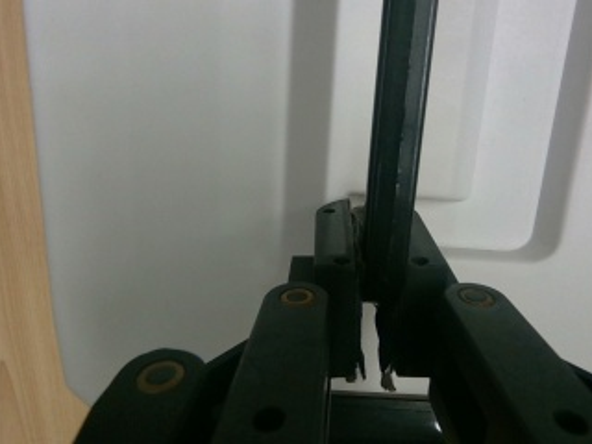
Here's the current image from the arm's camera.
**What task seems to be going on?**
The gripper seems to be handling a long dark bar over a white plastic surface.

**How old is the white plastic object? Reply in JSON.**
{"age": null, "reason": "can't tell from the photo"}

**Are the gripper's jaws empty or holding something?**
They appear to be holding a long dark bar.

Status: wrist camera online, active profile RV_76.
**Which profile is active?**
The active profile is RV_76.

**Tell which is farther away: the thin black bar at pixel <396, 158> or the surface at <30, 150>.**
The surface at <30, 150>

